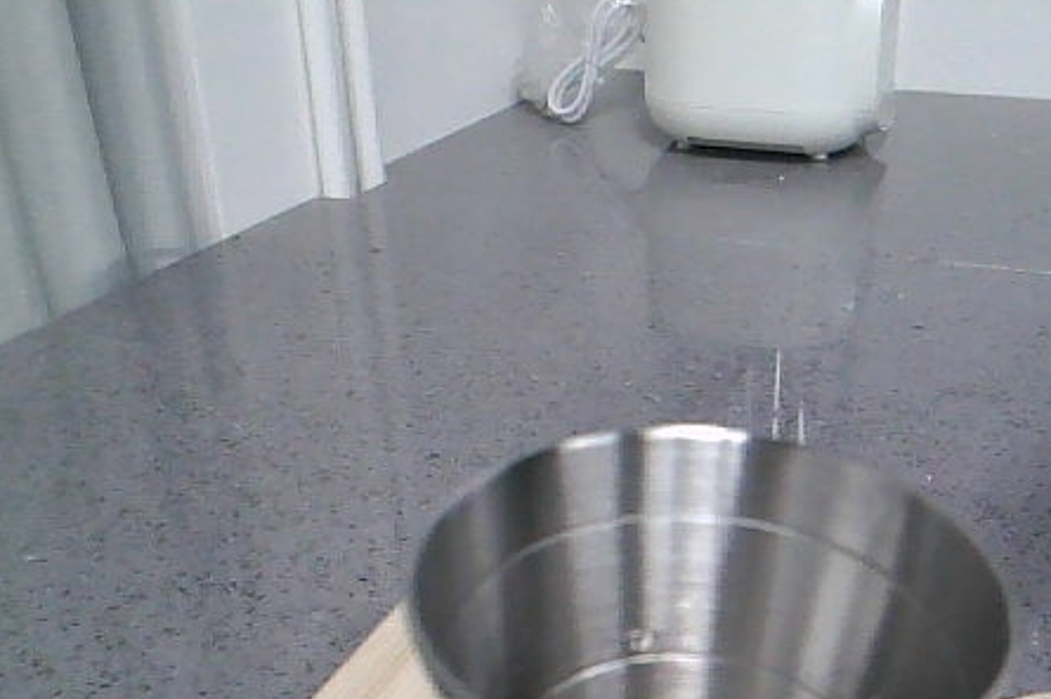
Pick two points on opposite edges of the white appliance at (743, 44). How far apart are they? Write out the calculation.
Physical size ≈ 21.3 cm
Edges: (645, 44), (896, 44)
Apparent size = 896 − 645 = 251 px
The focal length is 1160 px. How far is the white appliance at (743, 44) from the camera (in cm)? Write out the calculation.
Distance from the camera = focal length × physical size ÷ apparent size = 1160 × 21.3 ÷ 251 = 98.4 cm
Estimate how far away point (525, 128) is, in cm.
108.0
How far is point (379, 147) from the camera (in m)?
0.885
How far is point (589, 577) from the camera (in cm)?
10.8
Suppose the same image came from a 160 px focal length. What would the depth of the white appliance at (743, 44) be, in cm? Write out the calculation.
Distance from the camera = focal length × physical size ÷ apparent size = 160 × 21.3 ÷ 251 = 13.6 cm
